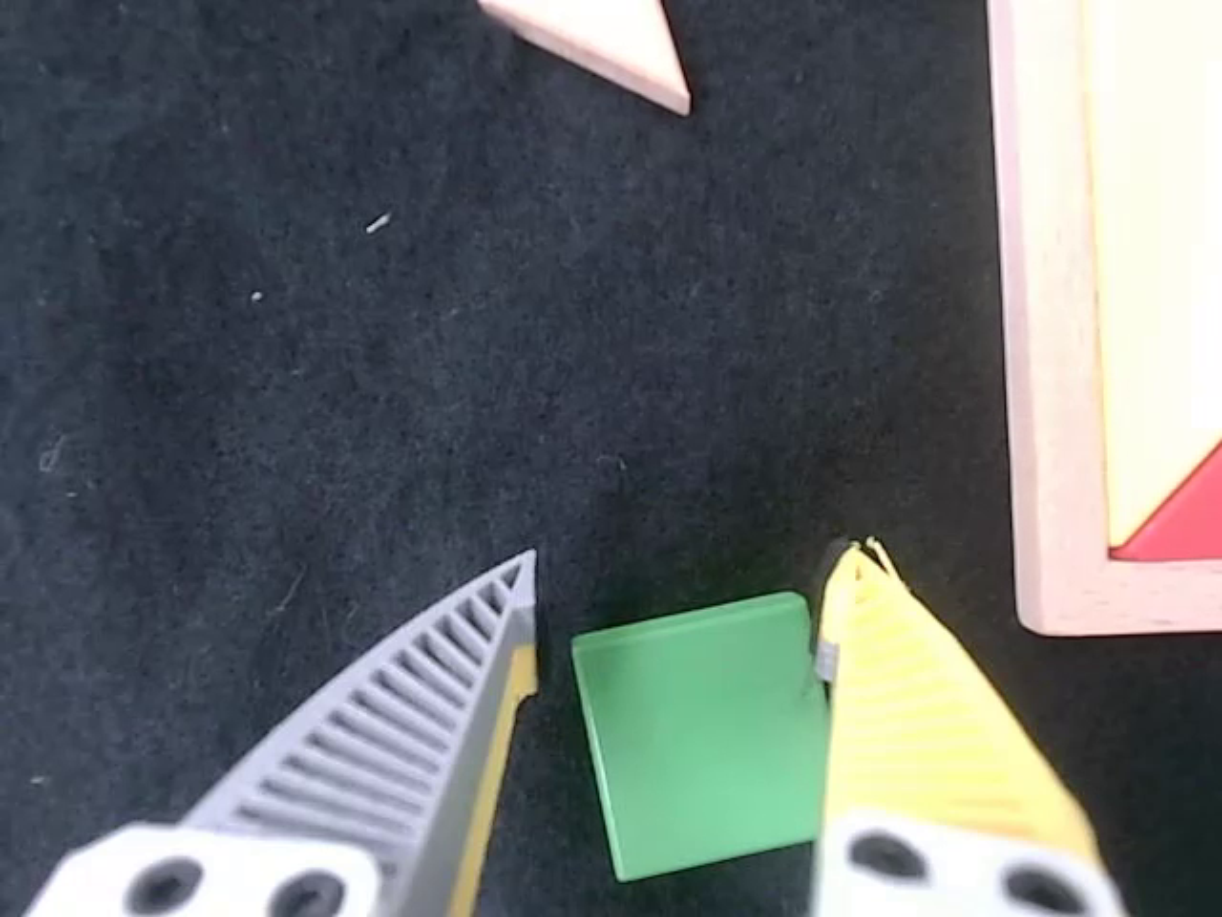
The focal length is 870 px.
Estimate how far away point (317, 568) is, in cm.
13.6
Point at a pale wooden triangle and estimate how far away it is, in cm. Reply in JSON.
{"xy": [590, 37], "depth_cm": 12.5}
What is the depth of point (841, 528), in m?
0.132
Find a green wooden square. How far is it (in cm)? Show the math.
Pixel: (701, 725)
Opposite edges: (685, 613), (735, 856)
Apparent span = √((735 - 685)² + (856 - 613)²) = 248 px
True span ≈ 3.5 cm
Distance from the camera = focal length × true span / apparent span = 870 × 3.5 / 248 = 12.3 cm
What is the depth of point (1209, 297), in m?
0.127
